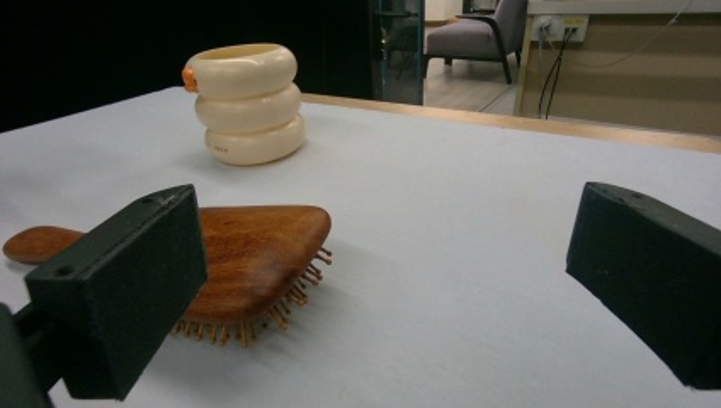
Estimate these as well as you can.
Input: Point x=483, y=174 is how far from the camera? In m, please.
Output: 0.312 m
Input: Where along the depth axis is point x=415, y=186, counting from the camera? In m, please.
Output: 0.304 m
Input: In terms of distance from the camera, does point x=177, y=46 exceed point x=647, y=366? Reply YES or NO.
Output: YES
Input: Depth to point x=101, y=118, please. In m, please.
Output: 0.549 m
